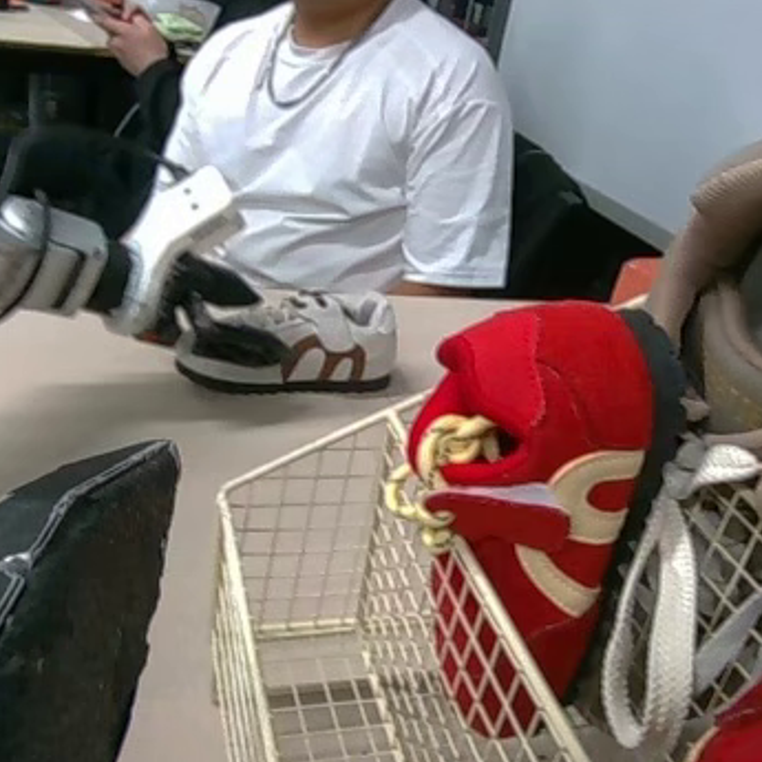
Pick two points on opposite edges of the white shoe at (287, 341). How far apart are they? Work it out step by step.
Actual span ~ 6.5 cm
Endpoints: (287, 297), (287, 389)
Span in the image = 389 - 297 = 92 px
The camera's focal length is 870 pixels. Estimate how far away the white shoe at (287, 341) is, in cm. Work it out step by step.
Distance from the camera = focal length * actual span / span in the image = 870 * 6.5 / 92 = 61.5 cm
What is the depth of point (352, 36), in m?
0.97
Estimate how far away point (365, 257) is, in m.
0.99
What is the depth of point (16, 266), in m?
0.45
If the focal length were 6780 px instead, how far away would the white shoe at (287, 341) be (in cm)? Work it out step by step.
Distance from the camera = focal length * actual span / span in the image = 6780 * 6.5 / 92 = 479.0 cm
